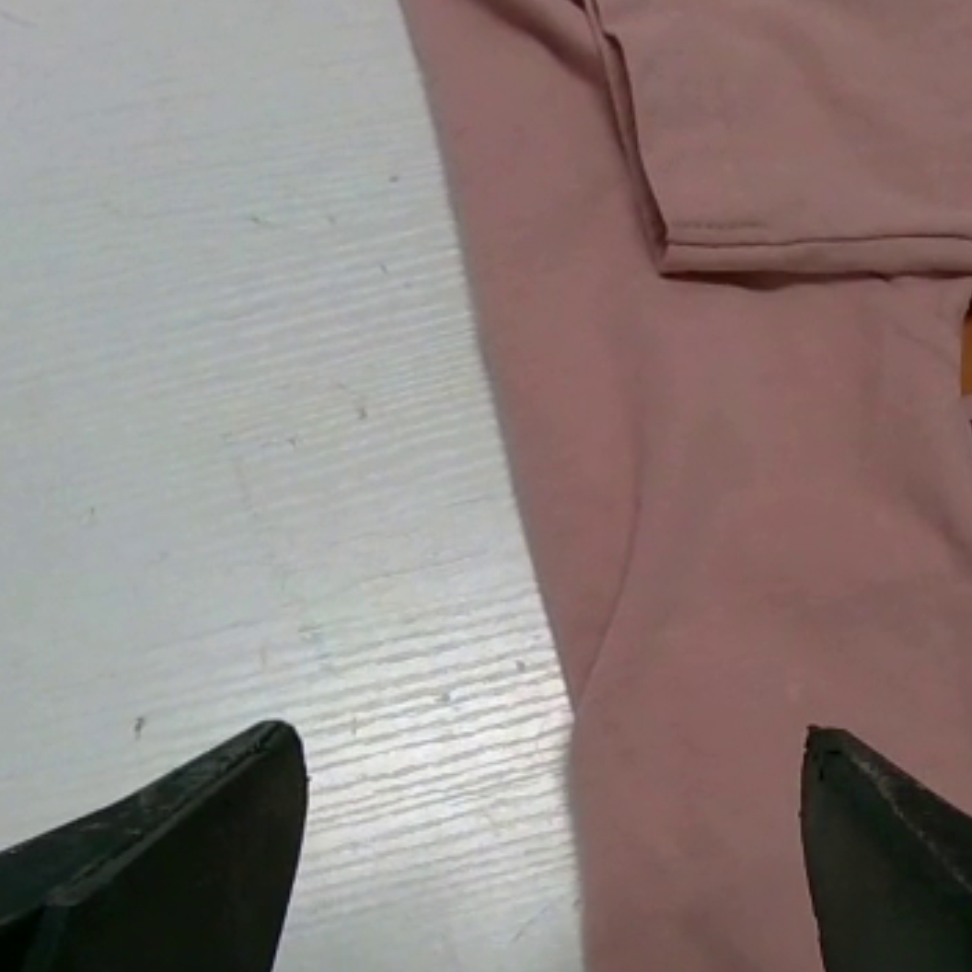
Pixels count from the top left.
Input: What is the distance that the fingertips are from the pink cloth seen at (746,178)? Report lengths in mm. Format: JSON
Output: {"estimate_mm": 184}
